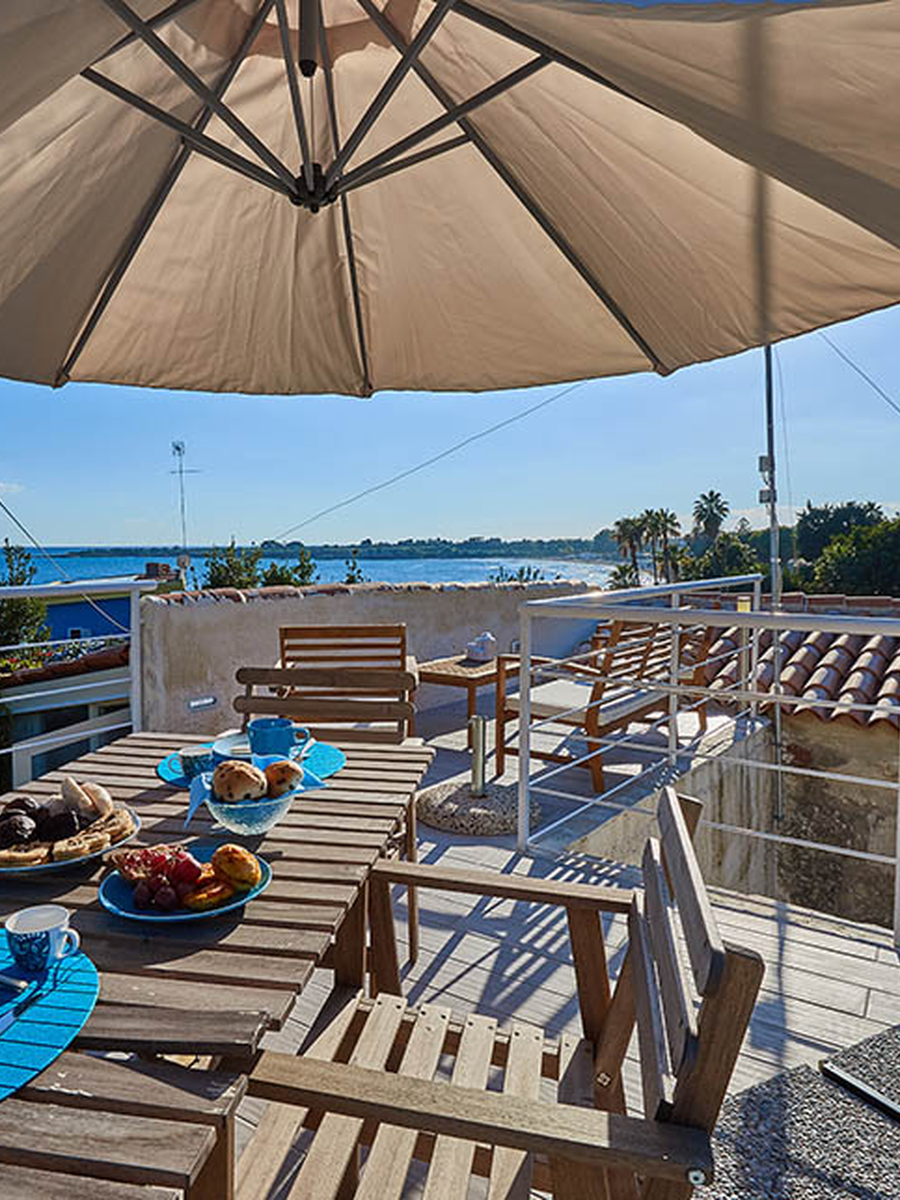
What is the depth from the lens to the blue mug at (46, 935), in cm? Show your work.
Edge pixels: (10, 955), (75, 930)
True span across the line of sight ~ 9.0 cm
Span in pixels = sqrt((75 - 10)**2 + (955 - 930)**2) = 70 px
Focal length ~ 830 px
Depth = focal length * true span / span in pixels = 830 * 9.0 / 70 = 106.7 cm
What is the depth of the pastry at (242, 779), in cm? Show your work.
Edge pixels: (210, 781), (267, 781)
True span across the line of sight ~ 10.6 cm
Span in pixels = 267 - 210 = 57 px
Depth = focal length * true span / span in pixels = 830 * 10.6 / 57 = 154.4 cm
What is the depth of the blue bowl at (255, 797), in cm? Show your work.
Edge pixels: (190, 785), (323, 785)
True span across the line of sight ~ 24.6 cm
Span in pixels = 323 - 190 = 133 px
Depth = focal length * true span / span in pixels = 830 * 24.6 / 133 = 153.5 cm
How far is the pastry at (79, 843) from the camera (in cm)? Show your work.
Edge pixels: (48, 860), (119, 830)
True span across the line of sight ~ 13.4 cm
Span in pixels = sqrt((119 - 48)**2 + (860 - 830)**2) = 77 px
Depth = focal length * true span / span in pixels = 830 * 13.4 / 77 = 144.4 cm
